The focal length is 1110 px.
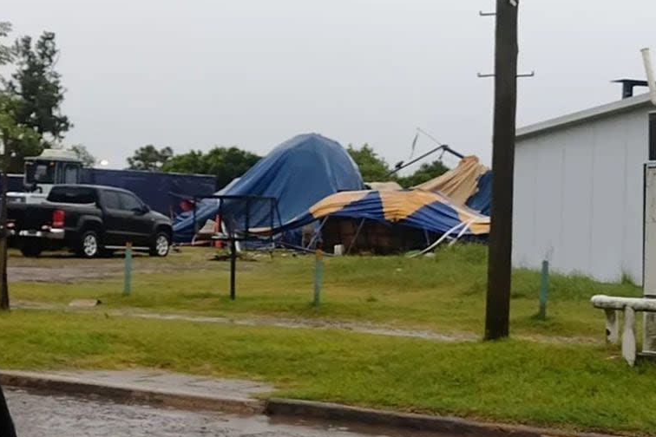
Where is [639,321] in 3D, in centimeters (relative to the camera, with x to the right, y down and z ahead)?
(352, 116, 1259)

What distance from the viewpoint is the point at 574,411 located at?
868cm

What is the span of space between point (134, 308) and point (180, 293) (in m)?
2.03

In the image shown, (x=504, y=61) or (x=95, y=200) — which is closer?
(x=504, y=61)

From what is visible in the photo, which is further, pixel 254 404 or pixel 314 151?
pixel 314 151

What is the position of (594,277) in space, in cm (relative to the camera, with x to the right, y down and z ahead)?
(505, 113, 2107)

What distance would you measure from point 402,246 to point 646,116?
47.2 ft

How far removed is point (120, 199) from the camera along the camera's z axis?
99.4 ft

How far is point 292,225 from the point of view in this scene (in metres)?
36.0

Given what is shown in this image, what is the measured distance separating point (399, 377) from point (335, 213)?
23526mm

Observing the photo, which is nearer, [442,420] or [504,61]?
[442,420]

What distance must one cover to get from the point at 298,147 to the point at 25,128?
2047 cm

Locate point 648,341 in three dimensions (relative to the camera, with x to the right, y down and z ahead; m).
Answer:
(2.86, 1.10, 9.93)

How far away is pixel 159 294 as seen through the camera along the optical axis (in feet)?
58.4

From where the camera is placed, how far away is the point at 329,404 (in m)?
9.24

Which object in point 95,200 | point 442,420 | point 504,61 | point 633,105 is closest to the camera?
point 442,420

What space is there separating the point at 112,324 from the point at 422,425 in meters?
5.46

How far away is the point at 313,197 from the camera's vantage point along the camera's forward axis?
124 ft

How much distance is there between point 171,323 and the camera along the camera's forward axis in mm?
13526

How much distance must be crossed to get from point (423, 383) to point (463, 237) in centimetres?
2188

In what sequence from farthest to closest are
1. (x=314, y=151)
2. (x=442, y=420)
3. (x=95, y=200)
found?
(x=314, y=151)
(x=95, y=200)
(x=442, y=420)

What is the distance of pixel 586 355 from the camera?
33.3 ft

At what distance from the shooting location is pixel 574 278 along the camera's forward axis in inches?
745
